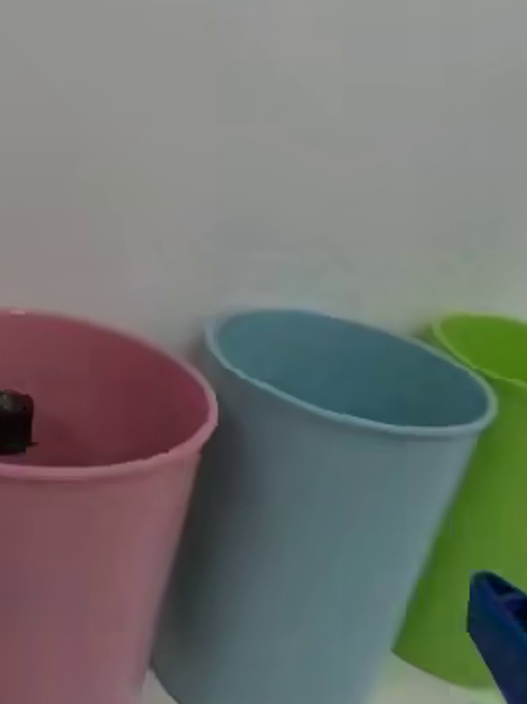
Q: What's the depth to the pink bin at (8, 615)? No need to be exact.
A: 292 millimetres
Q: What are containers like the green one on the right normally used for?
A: Holding trash or small items
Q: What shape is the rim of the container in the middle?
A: Round, seen as an oval
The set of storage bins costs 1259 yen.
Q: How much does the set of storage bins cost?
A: The set of storage bins costs 1259 yen.
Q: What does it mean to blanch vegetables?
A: Boil briefly, then cool in ice water
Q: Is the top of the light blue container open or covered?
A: Open
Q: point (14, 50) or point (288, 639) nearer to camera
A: point (14, 50)
